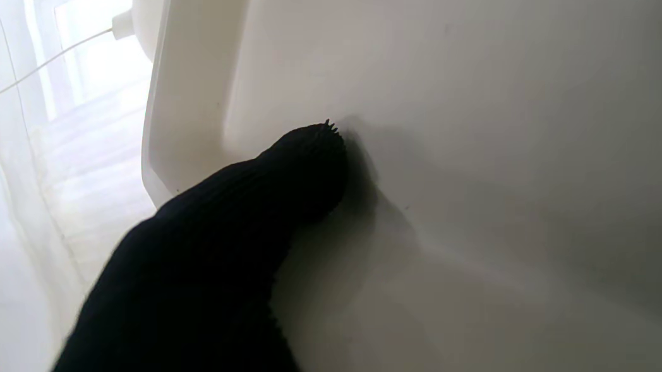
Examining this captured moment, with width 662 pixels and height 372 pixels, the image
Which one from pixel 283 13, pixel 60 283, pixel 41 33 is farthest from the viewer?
pixel 60 283

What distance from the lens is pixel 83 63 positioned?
407mm

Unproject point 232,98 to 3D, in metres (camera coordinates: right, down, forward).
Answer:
(-0.049, -0.043, 0.168)

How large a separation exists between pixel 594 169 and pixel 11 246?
2.299 ft

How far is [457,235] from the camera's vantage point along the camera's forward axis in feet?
0.302

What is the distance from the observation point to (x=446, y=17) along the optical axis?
9.6cm

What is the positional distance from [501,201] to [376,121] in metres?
0.044

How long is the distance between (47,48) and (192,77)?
41.6cm

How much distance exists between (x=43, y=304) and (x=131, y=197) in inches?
11.13

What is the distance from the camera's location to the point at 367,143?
11.2cm

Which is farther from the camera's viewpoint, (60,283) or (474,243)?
(60,283)

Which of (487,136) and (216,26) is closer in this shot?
(487,136)

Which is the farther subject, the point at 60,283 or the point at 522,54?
the point at 60,283

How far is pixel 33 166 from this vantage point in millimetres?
451

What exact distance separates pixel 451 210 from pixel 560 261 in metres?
0.026

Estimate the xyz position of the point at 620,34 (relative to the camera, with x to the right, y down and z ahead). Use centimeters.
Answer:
(5.8, -3.0, 7.2)

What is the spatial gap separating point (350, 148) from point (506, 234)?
0.053 meters

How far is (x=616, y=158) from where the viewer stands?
0.236ft

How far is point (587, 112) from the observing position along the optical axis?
0.075m

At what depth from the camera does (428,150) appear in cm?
9.8

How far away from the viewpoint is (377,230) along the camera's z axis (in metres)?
0.105

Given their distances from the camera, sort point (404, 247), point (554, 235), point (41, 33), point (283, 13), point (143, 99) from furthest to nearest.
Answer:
point (41, 33) → point (143, 99) → point (283, 13) → point (404, 247) → point (554, 235)

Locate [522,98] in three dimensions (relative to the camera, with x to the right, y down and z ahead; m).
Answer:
(0.045, -0.020, 0.083)
